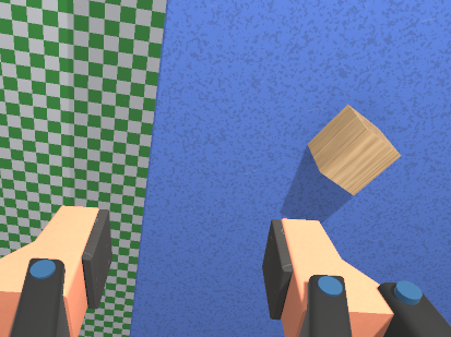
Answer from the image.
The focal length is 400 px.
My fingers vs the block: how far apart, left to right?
It comes to 0.126m right.
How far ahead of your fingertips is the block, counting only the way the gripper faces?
0.214m or so.
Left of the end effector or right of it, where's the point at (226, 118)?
Hmm, right.
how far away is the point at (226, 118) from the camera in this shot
The depth is 0.371m.
